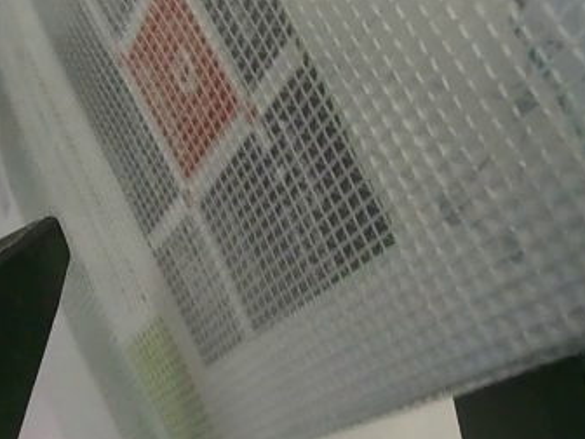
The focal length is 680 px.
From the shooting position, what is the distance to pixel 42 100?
224mm

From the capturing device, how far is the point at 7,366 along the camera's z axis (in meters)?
0.121

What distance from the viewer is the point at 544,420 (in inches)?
3.63

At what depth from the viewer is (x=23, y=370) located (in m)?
0.128

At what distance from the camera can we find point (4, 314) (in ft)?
0.386

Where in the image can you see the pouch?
[382,81]

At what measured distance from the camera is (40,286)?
0.447 ft

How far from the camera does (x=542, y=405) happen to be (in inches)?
3.65
